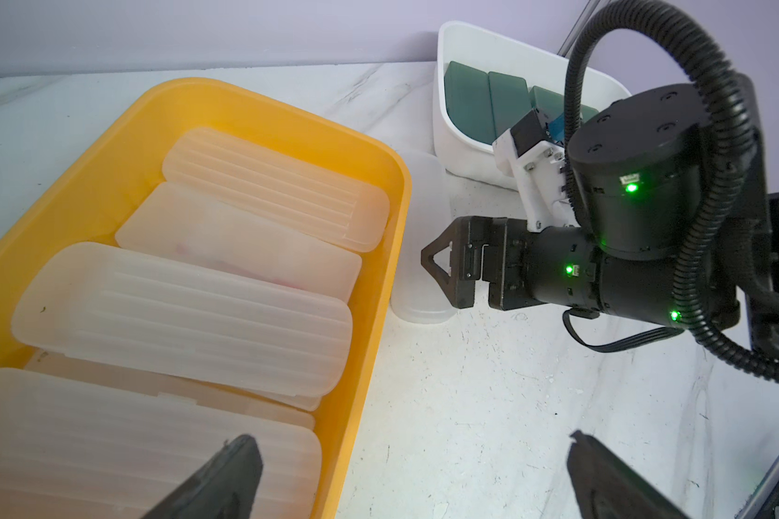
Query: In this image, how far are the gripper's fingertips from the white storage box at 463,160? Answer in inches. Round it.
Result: approximately 14 inches
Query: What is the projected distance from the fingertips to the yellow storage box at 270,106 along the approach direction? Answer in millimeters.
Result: approximately 294 millimeters
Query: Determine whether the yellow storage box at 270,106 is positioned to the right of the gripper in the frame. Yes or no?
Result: no
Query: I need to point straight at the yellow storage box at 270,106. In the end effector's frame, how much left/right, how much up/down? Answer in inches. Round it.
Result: 6 inches to the left / 3 inches up
